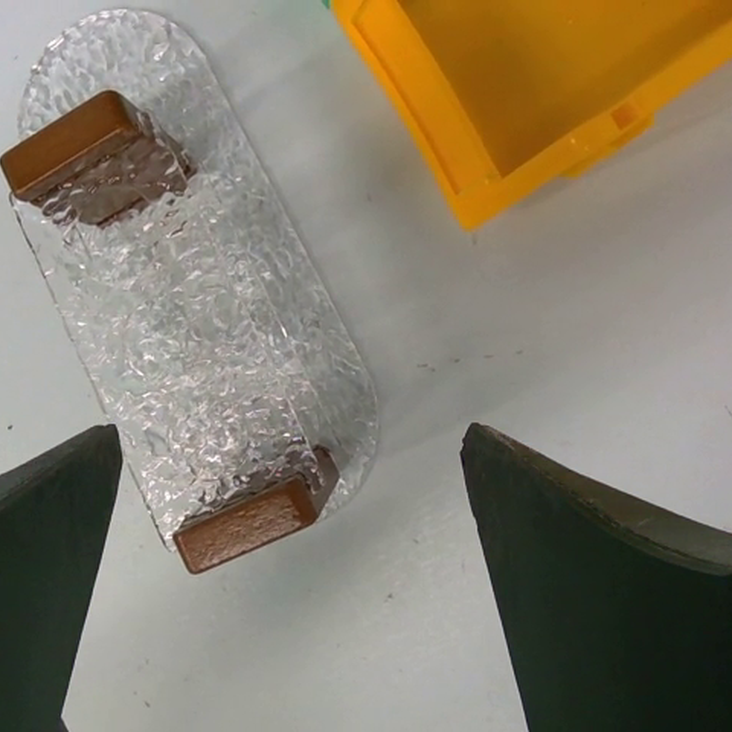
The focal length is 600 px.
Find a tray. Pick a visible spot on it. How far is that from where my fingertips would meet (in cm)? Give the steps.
Where the fingertips would meet: pixel (290, 437), depth ~ 14.9 cm
Tray: pixel (200, 343), depth ~ 31.9 cm
Ahead = object depth - fingertip depth = 31.9 - 14.9 = 17.0 cm
Right of the fingertips ~ -4.9 cm
Down from the fingertips ~ -3.1 cm
Distance = sqrt(ahead**2 + right**2 + down**2) = sqrt(17.0**2 + (-4.9)**2 + (-3.1)**2) = 18.0 cm
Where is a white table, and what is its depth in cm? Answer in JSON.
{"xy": [593, 336], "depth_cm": 28.1}
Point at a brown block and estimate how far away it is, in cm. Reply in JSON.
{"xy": [92, 153], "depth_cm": 24.2}
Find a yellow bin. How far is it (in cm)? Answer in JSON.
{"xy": [418, 122], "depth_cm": 25.6}
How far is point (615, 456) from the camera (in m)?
0.281
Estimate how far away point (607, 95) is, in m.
0.271
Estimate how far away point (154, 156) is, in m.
0.267
